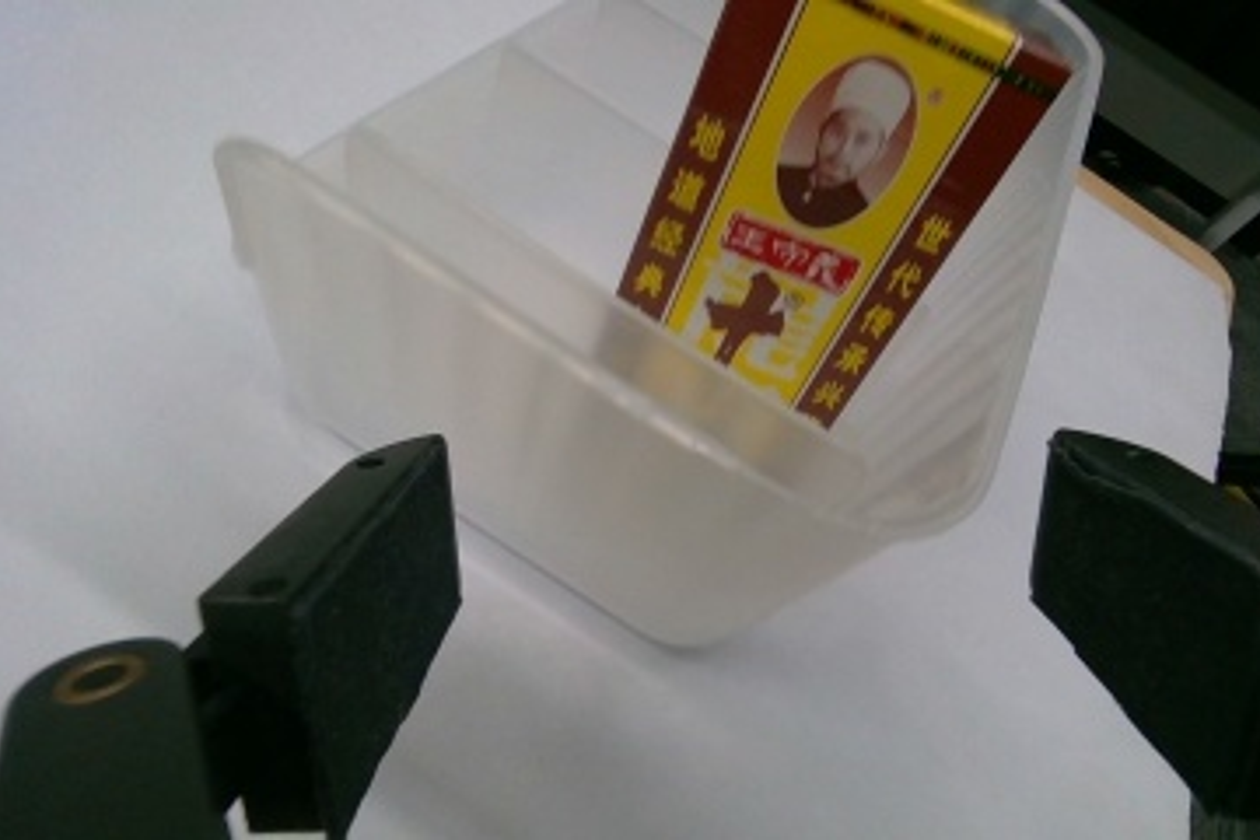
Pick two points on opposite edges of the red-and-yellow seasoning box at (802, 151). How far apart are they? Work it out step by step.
Real span ≈ 5.9 cm
Opposite edges: (696, 81), (950, 250)
Apparent span = √((950 − 696)² + (250 − 81)²) = 305 px
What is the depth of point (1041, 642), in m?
0.227
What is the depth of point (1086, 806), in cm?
20.3
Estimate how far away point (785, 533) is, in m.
0.115
